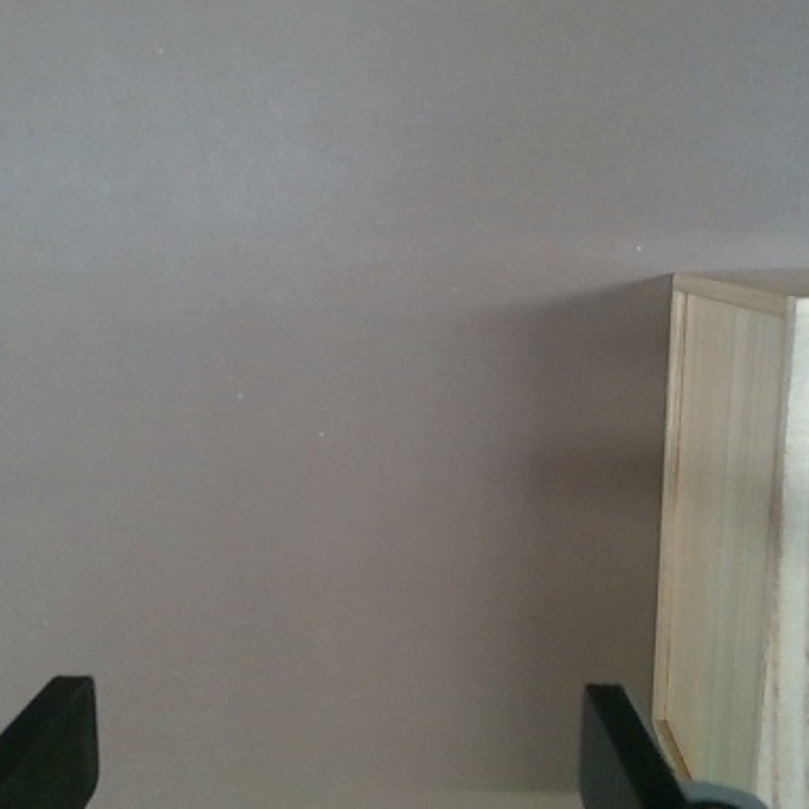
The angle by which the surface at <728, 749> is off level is 88 degrees.
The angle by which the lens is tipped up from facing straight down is 11 degrees.
